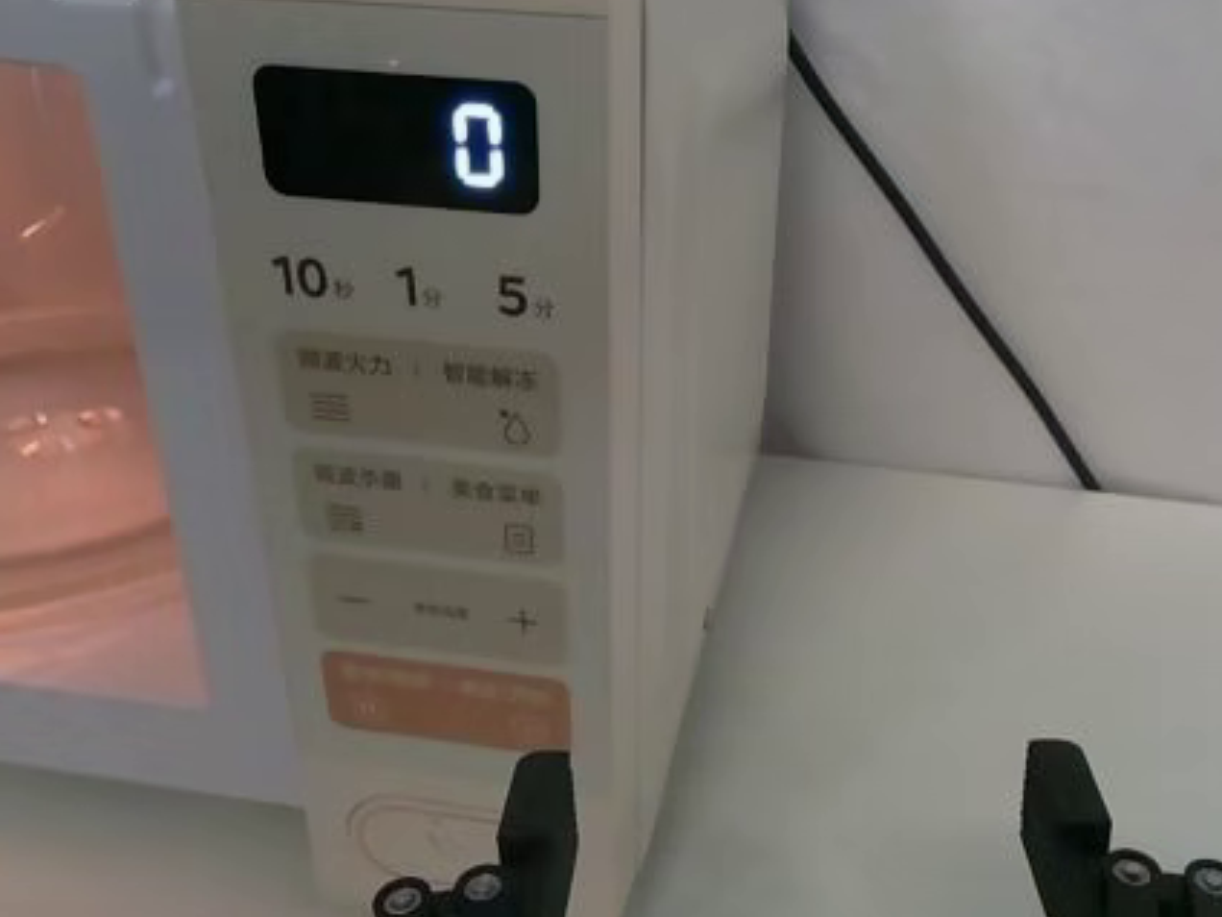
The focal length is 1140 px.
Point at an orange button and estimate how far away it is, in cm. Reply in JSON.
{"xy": [378, 693], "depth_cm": 26.4}
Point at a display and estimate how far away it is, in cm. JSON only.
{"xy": [347, 136], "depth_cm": 20.6}
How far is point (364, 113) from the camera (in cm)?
20.4
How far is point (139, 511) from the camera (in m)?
0.396
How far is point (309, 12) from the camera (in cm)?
19.7
